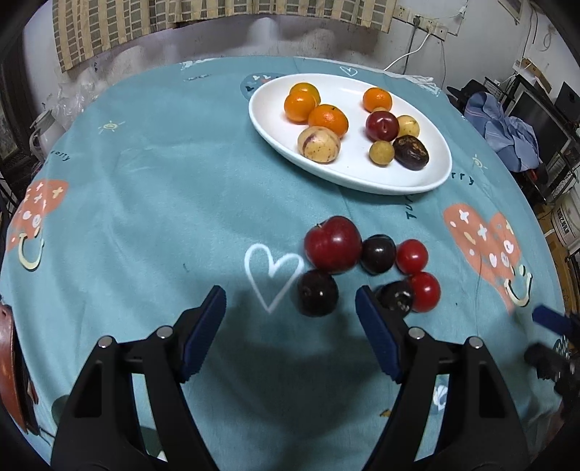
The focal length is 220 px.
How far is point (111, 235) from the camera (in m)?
0.153
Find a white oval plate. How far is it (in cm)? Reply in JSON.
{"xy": [428, 183], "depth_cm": 18.6}
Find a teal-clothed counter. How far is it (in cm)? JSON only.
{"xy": [145, 203], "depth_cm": 17.3}
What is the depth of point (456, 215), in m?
0.207
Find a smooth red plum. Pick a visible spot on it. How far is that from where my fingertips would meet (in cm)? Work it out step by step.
Where the fingertips would meet: at (289, 288), depth: about 13.1 cm
Smooth red plum: at (332, 245), depth: about 13.8 cm
Forward = object depth - fingertip depth = 13.8 - 13.1 = 0.7 cm
Right of the fingertips: about 2.7 cm
Down from the fingertips: about -2.6 cm
Total distance = sqrt(forward^2 + right^2 + down^2) = sqrt(0.7^2 + 2.7^2 + (-2.6)^2) = 3.8 cm
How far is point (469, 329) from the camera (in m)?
0.137
